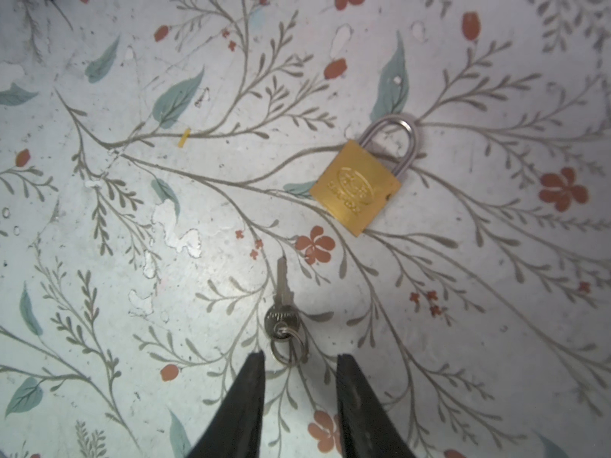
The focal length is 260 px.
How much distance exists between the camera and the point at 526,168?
9.1cm

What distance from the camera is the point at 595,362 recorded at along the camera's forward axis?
9.0 cm

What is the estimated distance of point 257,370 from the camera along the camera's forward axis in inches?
3.34

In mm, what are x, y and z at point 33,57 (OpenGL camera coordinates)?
(-143, 84, -130)

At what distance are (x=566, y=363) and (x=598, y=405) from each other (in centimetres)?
1.6

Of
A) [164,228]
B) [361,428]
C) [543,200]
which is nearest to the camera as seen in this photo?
[361,428]

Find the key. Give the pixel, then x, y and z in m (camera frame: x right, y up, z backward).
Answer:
(282,291), at (-0.010, -0.025, -0.110)

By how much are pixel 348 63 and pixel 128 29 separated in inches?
4.17

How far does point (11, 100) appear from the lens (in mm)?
134

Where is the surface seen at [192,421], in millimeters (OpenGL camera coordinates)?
(-54, -85, -122)

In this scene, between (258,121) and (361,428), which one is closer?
(361,428)

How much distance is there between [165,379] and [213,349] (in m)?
0.030

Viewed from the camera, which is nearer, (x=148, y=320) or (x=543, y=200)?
(x=543, y=200)

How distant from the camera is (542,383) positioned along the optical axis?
3.69 inches

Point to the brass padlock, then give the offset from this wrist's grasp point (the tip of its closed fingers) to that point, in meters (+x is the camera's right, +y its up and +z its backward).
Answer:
[355, 186], offset (0.021, 0.063, 0.003)

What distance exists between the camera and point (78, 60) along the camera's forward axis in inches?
4.89

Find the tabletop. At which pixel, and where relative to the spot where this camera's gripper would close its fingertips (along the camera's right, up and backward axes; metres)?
[96,237], offset (-0.103, 0.044, -0.032)

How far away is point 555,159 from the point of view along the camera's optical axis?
0.293ft

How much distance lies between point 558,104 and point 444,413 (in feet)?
0.367

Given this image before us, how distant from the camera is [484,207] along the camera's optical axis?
94 millimetres
